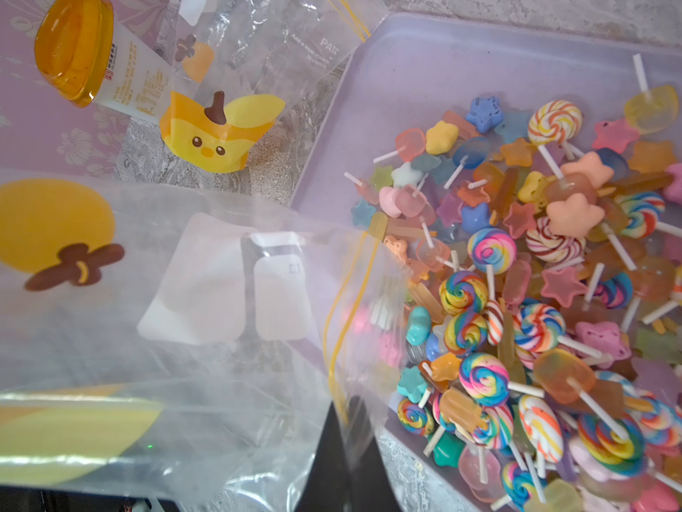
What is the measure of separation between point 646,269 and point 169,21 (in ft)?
1.810

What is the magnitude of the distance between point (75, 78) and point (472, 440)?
419mm

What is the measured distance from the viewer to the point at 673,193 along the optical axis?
147mm

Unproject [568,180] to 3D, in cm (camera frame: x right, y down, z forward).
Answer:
(12.5, -3.9, 15.6)

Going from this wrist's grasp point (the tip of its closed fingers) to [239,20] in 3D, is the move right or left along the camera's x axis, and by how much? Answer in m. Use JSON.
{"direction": "left", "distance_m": 0.076}

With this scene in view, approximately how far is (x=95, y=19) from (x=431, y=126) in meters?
0.316

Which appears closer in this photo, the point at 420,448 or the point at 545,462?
the point at 545,462

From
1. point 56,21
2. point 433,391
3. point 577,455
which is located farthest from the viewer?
point 56,21

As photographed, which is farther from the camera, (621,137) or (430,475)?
(430,475)

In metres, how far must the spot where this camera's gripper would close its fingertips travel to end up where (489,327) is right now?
0.105

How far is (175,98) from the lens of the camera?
0.228 m

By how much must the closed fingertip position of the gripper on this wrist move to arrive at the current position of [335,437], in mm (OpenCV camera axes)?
(-3, -5, -20)

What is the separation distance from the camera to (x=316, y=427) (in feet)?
0.310

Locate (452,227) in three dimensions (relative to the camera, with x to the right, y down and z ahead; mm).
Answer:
(77, -18, 198)

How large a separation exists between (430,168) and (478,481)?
193 mm

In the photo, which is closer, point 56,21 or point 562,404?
point 562,404

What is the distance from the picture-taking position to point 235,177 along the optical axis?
31.2cm

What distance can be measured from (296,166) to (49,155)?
0.403m

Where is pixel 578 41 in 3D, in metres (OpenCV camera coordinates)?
(0.147, -0.124, 0.175)

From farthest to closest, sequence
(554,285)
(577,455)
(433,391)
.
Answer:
(433,391)
(554,285)
(577,455)

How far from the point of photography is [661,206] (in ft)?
0.485

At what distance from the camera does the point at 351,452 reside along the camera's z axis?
0.233ft

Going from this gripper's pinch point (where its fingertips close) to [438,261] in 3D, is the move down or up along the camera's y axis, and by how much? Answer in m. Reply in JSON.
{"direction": "up", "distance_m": 0.046}

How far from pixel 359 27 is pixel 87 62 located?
0.248 meters

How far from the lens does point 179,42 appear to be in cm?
22.5

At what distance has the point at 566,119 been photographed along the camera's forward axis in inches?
6.63

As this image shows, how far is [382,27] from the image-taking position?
23.5 cm
